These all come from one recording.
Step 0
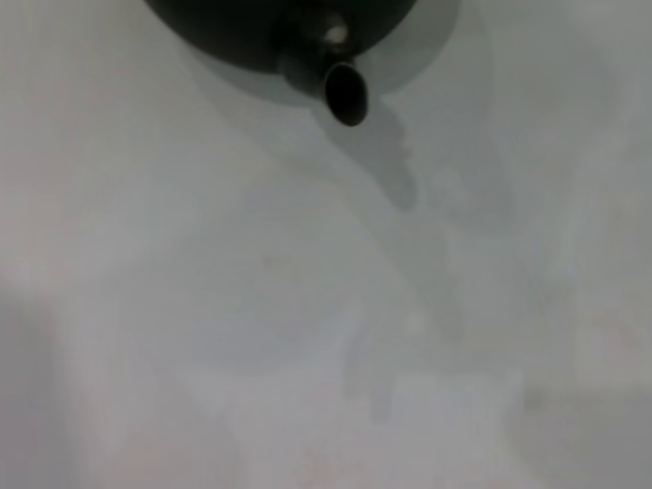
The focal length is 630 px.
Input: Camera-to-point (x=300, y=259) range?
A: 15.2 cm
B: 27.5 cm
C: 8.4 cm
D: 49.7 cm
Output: B
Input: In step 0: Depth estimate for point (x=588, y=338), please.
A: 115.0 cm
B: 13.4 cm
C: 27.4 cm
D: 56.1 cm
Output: C
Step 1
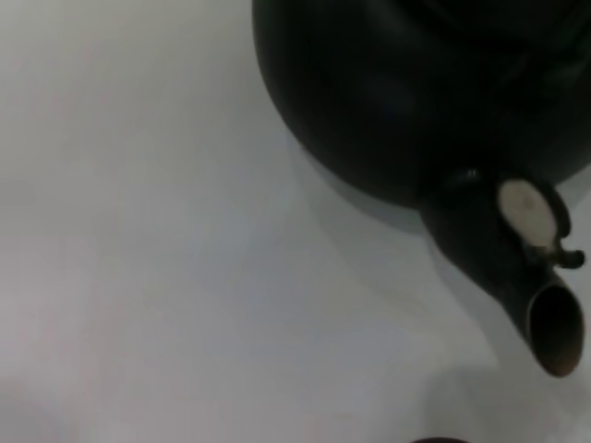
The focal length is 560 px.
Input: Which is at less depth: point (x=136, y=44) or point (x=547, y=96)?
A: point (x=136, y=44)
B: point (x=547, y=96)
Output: B
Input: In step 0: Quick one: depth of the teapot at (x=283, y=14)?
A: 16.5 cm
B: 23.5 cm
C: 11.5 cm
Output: B
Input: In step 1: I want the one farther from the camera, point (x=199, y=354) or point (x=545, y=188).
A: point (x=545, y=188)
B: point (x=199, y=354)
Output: B
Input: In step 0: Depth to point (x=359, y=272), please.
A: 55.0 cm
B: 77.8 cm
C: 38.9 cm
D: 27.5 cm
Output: D
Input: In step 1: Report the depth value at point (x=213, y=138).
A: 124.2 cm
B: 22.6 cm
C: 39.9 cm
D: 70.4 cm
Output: B
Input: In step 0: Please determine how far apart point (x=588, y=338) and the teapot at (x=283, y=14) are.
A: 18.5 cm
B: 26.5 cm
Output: A
